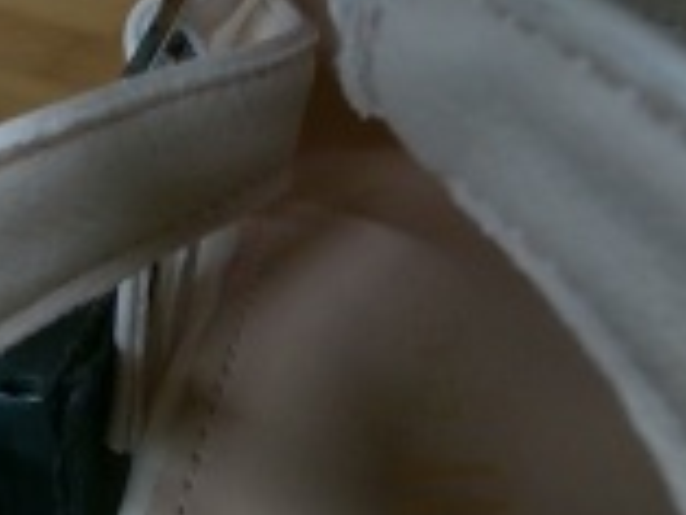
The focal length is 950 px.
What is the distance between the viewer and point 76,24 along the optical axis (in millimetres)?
254

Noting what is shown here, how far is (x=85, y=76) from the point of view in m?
0.239

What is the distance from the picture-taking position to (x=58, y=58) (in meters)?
0.246

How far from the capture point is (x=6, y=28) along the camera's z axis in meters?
0.256
